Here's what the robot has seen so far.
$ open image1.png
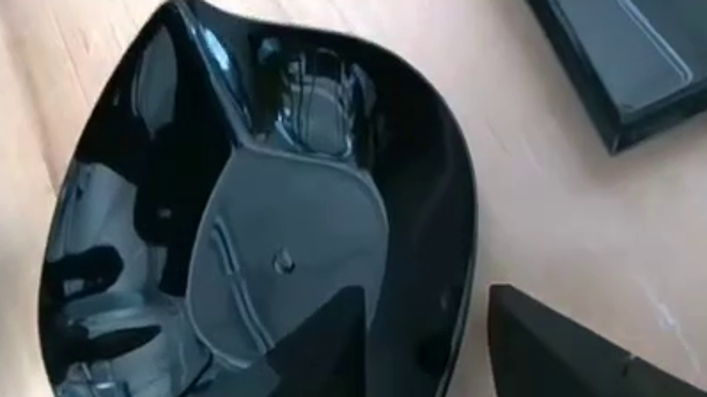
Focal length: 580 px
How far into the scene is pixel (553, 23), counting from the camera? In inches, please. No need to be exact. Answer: It's about 5 inches away.
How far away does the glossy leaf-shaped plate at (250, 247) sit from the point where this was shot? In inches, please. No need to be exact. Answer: Maybe 5 inches.
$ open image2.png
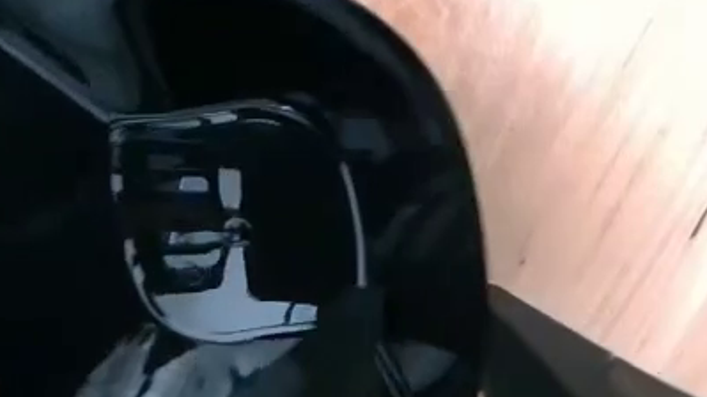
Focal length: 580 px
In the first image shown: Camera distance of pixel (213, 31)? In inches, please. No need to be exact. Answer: Somewhere near 5 inches.
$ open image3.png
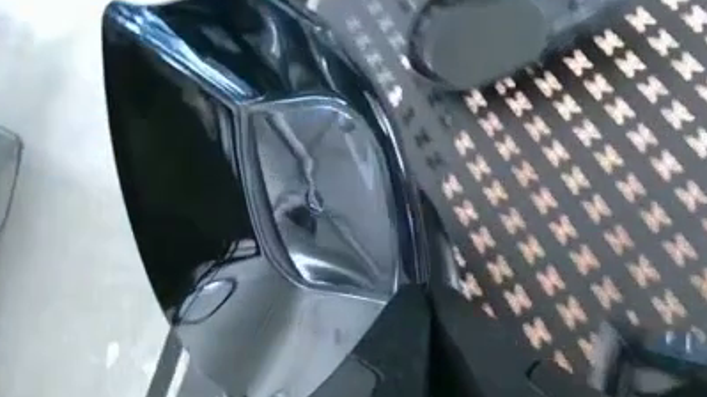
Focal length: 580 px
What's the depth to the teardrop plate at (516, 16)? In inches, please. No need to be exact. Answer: About 7 inches from the camera.
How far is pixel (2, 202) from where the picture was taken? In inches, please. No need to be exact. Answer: The depth is 87 inches.
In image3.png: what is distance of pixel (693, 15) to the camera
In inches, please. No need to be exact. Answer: Looks like 6 inches.
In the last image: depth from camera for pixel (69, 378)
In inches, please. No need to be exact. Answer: It's about 68 inches away.
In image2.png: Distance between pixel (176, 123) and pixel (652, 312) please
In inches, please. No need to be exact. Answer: About 4 inches, straight-line.
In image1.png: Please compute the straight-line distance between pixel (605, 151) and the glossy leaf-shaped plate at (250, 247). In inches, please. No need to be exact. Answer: roughly 3 inches
